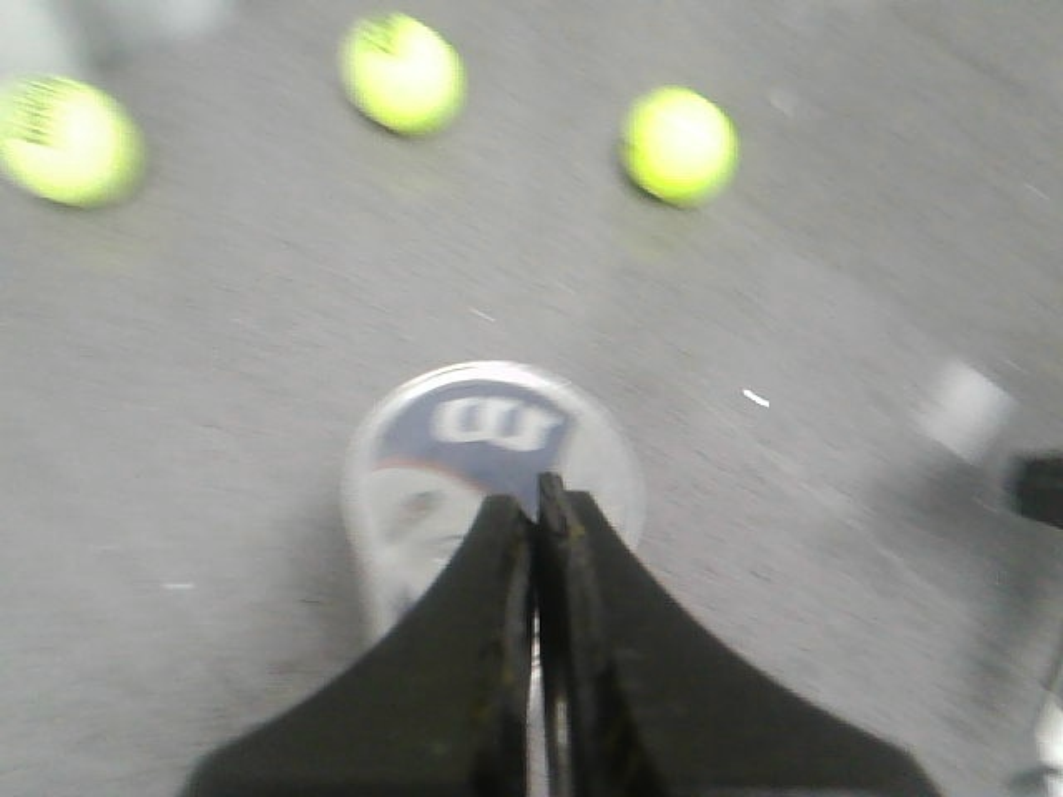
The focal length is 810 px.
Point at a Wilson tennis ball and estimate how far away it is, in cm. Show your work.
Location: (72, 148)
Edge pixels: (72, 80), (72, 205)
Apparent size = 205 − 80 = 125 px
Real size ≈ 7.2 cm
Depth = focal length × real size / apparent size = 810 × 7.2 / 125 = 46.7 cm
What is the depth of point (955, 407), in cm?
49.5
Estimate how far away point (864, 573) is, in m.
0.434
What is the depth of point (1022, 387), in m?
0.508
